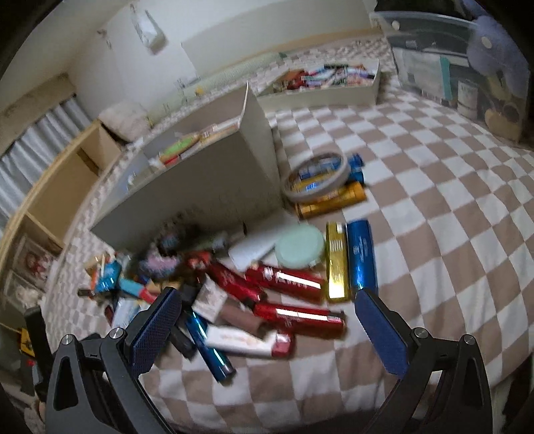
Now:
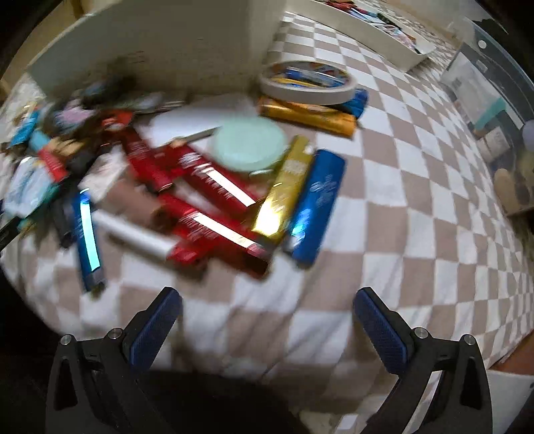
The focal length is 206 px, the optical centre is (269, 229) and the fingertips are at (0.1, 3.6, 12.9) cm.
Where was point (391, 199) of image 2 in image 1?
[413, 222]
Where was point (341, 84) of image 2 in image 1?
[338, 163]
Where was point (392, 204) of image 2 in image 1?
[415, 226]
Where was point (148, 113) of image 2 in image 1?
[221, 248]
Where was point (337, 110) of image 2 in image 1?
[346, 185]
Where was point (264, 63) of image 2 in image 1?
[281, 177]
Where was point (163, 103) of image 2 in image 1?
[229, 238]
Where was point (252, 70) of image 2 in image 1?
[276, 188]
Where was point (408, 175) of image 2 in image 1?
[417, 196]
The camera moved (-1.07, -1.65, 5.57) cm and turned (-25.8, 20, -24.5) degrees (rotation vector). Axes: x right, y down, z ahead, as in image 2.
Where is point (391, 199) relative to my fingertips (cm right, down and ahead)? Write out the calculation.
Match in image 1: (413, 222)
Lens distortion: too large to triangulate
Depth: about 13.7 cm
Right of the camera: about 9.4 cm
Down from the camera: about -2.3 cm
From the fingertips = (right, down, depth) - fingertips = (9.4, -2.3, 13.7) - (0.1, 3.6, 12.9) = (9.3, -5.9, 0.8) cm
Would the fingertips close on that exact spot? no
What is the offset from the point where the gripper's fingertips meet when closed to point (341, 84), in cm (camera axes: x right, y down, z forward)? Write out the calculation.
Match in image 1: (338, 163)
Lens distortion: too large to triangulate
Depth: about 15.4 cm
Right of the camera: about 7.0 cm
Down from the camera: about -14.1 cm
From the fingertips = (right, down, depth) - fingertips = (7.0, -14.1, 15.4) - (0.1, 3.6, 12.9) = (6.9, -17.7, 2.5) cm
Would the fingertips close on that exact spot? no
